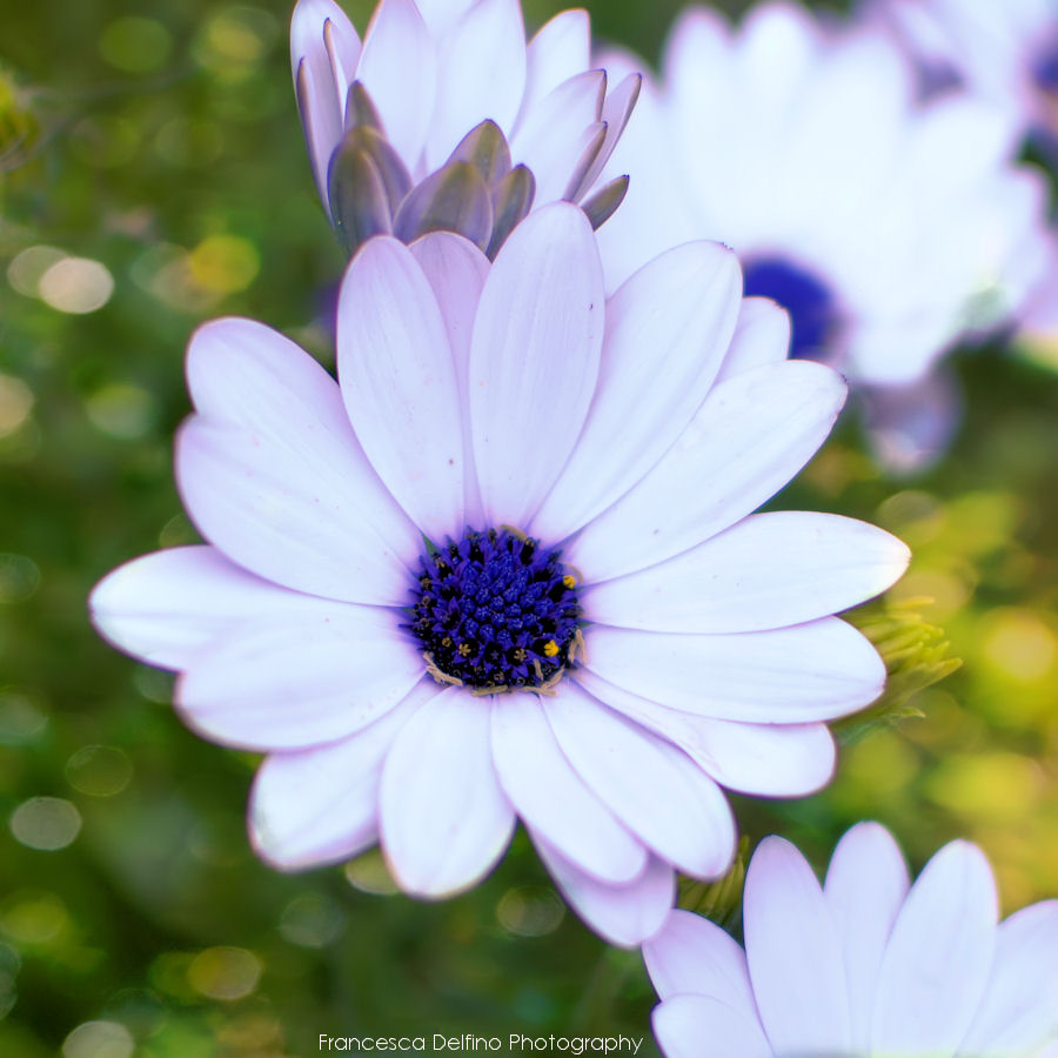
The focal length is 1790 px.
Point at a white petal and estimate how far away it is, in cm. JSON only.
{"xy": [534, 359], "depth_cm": 12.8}
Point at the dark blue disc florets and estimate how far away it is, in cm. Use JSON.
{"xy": [496, 611], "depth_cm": 14.1}
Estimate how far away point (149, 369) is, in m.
0.197
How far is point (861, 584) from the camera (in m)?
0.124
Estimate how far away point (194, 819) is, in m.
0.184
